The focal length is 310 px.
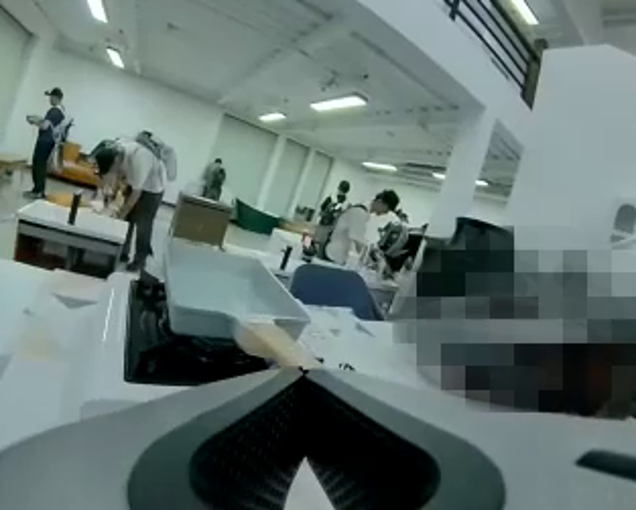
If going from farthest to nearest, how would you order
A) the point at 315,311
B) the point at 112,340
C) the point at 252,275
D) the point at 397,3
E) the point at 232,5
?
1. the point at 232,5
2. the point at 397,3
3. the point at 315,311
4. the point at 252,275
5. the point at 112,340

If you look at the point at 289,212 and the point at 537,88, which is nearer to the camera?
the point at 537,88

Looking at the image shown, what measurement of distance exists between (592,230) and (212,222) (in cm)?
457.6

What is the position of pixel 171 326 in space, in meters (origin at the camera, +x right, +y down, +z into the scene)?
(-0.146, 0.074, 0.289)

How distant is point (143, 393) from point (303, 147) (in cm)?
538.3

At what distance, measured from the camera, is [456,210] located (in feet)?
8.884

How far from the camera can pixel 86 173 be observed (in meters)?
4.353

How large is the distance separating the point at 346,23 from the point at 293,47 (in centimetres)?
100.0

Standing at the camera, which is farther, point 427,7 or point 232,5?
point 232,5

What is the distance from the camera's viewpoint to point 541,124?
2843 mm

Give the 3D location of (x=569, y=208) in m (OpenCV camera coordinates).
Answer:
(2.469, -0.402, 2.514)

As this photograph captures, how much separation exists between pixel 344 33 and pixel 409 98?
156.1 centimetres

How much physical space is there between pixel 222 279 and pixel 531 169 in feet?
11.890

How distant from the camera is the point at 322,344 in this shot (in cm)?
61.3

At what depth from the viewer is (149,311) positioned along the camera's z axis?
348 millimetres

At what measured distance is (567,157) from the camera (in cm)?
257.6

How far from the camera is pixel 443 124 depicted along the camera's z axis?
3527 millimetres

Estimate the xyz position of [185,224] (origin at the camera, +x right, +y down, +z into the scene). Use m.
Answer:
(-1.882, -0.414, 4.143)

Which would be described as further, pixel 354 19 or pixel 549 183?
pixel 549 183

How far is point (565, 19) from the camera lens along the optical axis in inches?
126.45

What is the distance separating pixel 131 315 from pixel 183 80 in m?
5.742

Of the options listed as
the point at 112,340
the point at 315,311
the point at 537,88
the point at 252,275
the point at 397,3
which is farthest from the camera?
the point at 537,88

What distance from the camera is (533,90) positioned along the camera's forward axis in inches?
117.18
